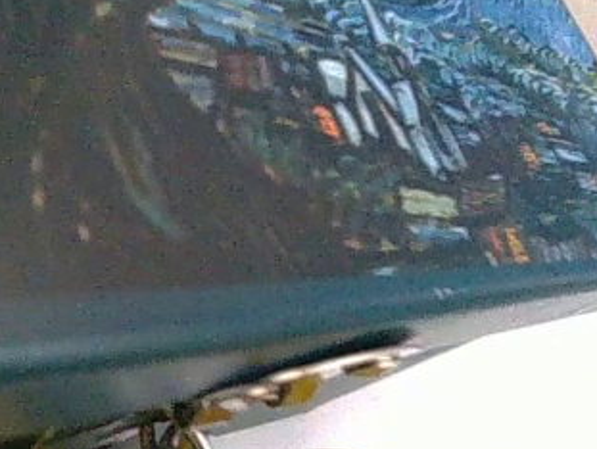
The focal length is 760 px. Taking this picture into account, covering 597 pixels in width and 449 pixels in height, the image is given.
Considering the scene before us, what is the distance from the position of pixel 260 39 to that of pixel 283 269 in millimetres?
24

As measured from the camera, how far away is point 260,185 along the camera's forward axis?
0.06 meters

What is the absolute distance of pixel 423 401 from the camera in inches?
7.26

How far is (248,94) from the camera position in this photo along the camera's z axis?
67mm

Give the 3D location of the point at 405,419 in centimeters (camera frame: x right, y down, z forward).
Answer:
(2.4, 4.4, 17.6)

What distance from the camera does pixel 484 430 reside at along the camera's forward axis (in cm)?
19.8

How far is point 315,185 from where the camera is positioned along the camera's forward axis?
67mm

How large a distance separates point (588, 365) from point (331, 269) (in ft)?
0.73

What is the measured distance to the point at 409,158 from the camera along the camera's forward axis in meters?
0.08

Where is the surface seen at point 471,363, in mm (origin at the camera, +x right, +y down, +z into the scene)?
(45, 37, 209)

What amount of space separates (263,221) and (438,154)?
0.03 meters

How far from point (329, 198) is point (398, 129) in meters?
0.02

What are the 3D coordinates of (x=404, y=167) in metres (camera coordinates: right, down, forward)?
(0.010, -0.006, 0.077)

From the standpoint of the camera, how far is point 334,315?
2.49 inches

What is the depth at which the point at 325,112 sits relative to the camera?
0.237 ft

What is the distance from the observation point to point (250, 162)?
0.207 feet
